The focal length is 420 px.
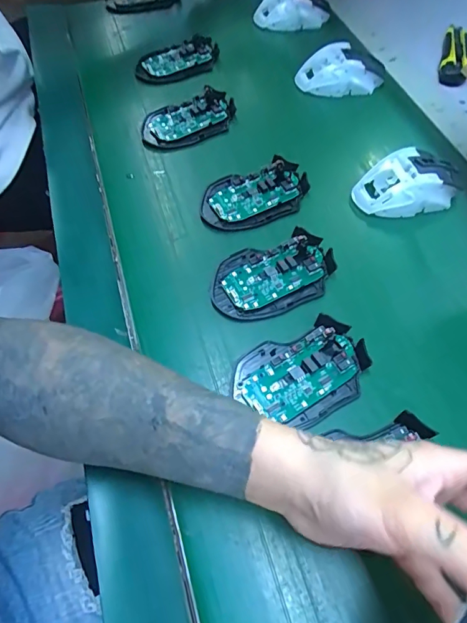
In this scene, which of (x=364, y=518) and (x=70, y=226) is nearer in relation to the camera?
(x=364, y=518)

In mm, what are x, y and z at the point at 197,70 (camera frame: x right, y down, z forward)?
(-49, -323, 565)

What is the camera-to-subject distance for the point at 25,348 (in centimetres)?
26.9

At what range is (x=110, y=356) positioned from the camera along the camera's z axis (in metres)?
0.27

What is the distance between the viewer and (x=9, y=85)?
65.4 centimetres

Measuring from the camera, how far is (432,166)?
42.9cm

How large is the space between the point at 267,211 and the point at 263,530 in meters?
0.29

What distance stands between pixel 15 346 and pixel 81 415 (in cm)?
6.3

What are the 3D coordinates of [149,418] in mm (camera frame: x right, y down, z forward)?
(-50, 64, 251)

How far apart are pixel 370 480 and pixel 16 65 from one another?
0.77 meters

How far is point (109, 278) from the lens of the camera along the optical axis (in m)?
0.76

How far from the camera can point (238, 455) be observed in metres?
0.23

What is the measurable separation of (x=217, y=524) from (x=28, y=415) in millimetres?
142

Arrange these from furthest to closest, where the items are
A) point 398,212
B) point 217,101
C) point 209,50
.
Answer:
point 209,50 > point 217,101 > point 398,212

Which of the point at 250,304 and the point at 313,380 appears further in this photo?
the point at 250,304

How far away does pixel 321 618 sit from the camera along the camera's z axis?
10.17 inches

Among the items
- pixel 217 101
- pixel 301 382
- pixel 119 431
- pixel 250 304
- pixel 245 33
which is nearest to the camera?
pixel 119 431

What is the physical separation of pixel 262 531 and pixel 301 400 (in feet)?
0.31

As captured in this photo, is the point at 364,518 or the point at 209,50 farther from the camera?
the point at 209,50

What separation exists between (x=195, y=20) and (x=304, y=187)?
46.4 centimetres

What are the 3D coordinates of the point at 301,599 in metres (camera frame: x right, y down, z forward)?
(0.042, 0.180, 0.263)

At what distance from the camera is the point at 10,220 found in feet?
2.54

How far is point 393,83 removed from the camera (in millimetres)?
551
